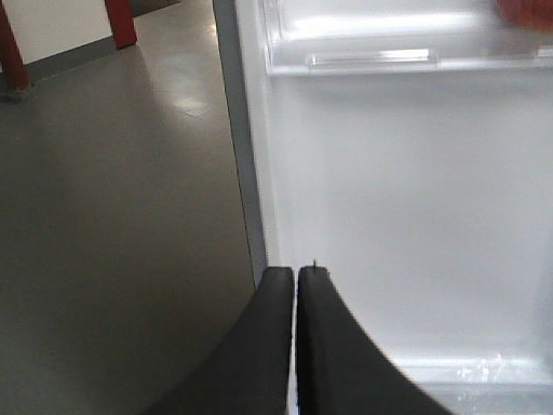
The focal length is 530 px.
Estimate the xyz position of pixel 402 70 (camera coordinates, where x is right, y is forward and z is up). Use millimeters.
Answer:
(79, 327, 85)

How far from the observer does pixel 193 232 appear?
1.945m

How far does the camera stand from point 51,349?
159.1cm

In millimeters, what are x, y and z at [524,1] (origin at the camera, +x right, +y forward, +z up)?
(159, 331, 132)

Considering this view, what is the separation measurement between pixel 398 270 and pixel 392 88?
0.641 ft

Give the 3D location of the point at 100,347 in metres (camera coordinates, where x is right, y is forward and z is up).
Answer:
(-0.494, 1.574, -0.394)

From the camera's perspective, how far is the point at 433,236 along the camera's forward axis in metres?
0.498

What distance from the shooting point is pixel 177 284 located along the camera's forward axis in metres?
1.739

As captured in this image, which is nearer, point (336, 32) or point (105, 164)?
point (336, 32)

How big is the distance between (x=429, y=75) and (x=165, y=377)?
1.260 metres

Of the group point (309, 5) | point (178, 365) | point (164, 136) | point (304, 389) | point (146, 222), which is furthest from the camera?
point (164, 136)

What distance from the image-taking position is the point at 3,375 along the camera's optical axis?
1.539 meters

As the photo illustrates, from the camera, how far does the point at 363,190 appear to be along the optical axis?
1.549 feet

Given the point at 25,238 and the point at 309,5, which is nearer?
the point at 309,5

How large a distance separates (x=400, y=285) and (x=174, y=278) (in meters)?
1.316

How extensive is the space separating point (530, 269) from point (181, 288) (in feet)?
4.393

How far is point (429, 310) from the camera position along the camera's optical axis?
55.6 cm

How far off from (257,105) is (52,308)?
1548 millimetres

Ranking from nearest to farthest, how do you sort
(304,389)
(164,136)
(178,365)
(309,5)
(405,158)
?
(304,389) < (309,5) < (405,158) < (178,365) < (164,136)

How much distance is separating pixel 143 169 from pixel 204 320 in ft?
3.200

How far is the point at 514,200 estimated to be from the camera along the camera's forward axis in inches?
18.47

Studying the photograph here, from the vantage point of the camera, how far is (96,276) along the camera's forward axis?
1.820m

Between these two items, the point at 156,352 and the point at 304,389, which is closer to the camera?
the point at 304,389
